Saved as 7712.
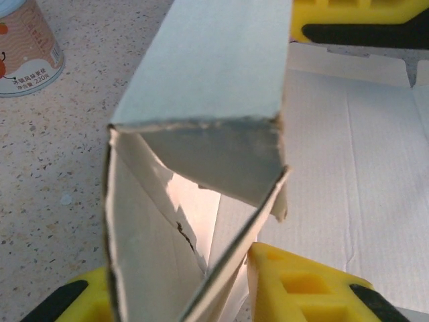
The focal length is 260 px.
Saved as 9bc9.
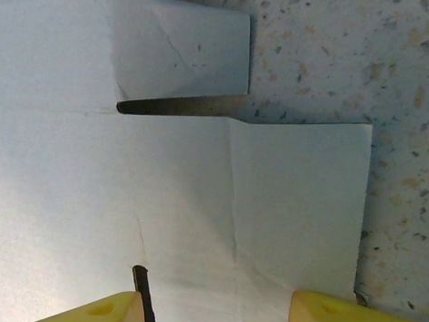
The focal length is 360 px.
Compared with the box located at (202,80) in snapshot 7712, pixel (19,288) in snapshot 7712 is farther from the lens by 100 millimetres.
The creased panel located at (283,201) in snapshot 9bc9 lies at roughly 90 millimetres from the camera.
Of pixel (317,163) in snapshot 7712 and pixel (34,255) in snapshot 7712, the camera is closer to pixel (34,255) in snapshot 7712.
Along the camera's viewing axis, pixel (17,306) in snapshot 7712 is 138 millimetres out.
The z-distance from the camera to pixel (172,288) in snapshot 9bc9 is 113 millimetres.
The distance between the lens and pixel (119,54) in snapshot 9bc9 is 94 millimetres.
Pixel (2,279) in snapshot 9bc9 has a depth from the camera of 166 millimetres.
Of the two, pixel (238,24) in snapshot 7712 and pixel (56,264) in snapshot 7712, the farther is pixel (56,264) in snapshot 7712.
